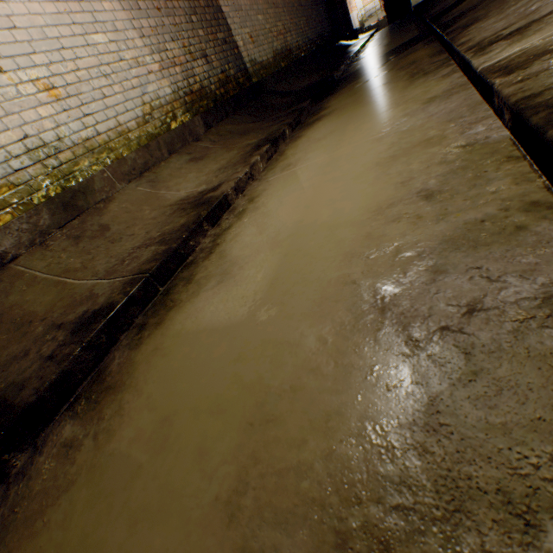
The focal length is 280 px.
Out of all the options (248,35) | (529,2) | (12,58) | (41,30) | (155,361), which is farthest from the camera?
(248,35)

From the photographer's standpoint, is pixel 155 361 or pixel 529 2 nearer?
pixel 155 361

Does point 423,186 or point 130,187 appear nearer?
point 423,186

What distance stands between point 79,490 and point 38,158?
2.76 m

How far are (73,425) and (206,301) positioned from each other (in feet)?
2.11

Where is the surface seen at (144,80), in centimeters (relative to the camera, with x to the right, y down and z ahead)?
(-164, -244, 345)

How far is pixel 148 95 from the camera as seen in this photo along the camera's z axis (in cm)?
346

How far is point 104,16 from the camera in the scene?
10.2 feet

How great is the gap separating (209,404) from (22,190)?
2650mm

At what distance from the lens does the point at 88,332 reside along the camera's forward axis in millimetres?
1264

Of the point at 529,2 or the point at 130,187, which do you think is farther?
the point at 130,187

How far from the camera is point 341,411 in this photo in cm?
58

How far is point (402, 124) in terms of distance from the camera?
1754mm

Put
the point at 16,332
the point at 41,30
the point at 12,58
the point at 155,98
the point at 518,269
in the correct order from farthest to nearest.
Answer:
the point at 155,98 > the point at 41,30 > the point at 12,58 > the point at 16,332 > the point at 518,269

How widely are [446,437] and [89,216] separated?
2871mm

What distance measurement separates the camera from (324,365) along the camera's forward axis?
0.69 metres

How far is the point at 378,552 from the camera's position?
0.41m

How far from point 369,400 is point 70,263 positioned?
2239 millimetres

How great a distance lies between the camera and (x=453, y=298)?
662 mm

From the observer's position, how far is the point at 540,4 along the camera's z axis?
1736 mm

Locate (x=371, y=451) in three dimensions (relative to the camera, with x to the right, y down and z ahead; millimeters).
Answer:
(173, 320, 506)

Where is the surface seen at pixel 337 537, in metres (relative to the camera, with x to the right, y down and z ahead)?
(0.10, 0.42, 0.44)

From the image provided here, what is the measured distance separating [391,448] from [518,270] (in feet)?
1.63
